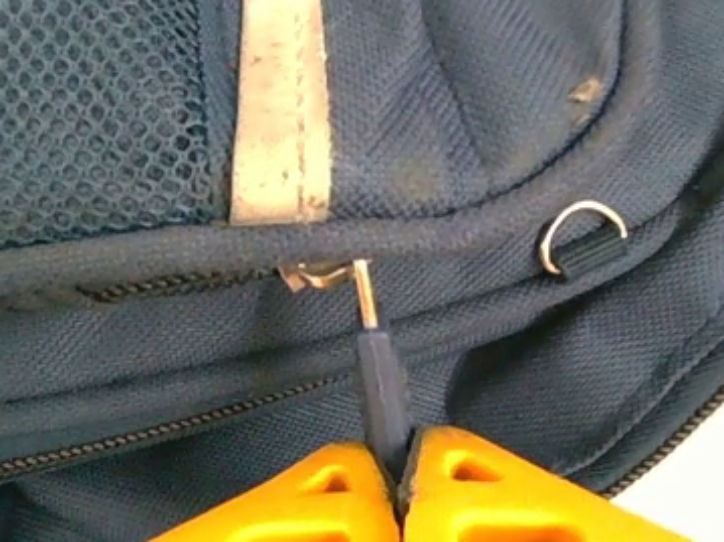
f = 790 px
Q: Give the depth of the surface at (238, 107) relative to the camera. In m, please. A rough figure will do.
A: Roughly 0.09m.
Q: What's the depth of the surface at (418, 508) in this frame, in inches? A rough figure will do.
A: I'd estimate 3in.
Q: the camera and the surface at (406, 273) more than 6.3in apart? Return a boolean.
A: false
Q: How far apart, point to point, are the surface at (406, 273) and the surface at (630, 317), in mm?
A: 40mm
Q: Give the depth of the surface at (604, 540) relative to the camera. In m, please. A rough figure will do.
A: Approximately 0.07m.
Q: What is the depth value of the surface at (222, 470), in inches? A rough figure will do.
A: Roughly 5in.
